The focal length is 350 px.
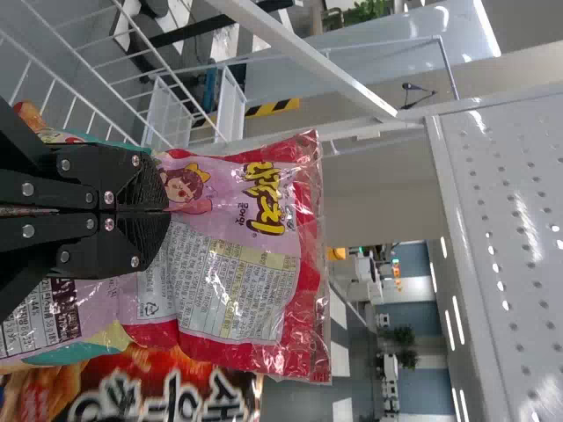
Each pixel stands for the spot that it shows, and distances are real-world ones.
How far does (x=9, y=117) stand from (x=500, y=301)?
33.5 centimetres

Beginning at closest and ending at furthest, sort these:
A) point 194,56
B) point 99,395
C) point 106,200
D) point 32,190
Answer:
point 32,190
point 106,200
point 99,395
point 194,56

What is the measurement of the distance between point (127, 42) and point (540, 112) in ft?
6.798

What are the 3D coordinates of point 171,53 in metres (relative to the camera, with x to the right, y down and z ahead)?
(-0.763, -1.052, 2.318)

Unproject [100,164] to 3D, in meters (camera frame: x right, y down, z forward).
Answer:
(-0.066, -0.016, 0.124)

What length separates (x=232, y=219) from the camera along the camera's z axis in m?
0.157

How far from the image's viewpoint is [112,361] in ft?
0.824

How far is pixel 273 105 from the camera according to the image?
2.113 m

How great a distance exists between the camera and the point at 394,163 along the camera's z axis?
1.624m

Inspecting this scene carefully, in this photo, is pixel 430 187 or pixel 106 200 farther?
pixel 430 187

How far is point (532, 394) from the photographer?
0.254 m

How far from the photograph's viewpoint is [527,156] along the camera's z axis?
0.331 metres

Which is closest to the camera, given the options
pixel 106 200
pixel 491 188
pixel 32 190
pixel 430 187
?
pixel 32 190

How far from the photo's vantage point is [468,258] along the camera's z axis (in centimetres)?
30.7

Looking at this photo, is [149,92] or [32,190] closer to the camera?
[32,190]

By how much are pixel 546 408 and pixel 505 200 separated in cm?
16.9

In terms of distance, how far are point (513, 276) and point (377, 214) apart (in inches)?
63.70

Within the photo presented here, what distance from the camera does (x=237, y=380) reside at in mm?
297

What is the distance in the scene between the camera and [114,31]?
5.981 ft

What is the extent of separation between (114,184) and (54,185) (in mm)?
25

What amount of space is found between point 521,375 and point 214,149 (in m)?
0.405

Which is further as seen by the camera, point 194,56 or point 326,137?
point 194,56

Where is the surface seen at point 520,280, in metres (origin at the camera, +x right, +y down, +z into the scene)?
(0.197, 0.060, 0.288)
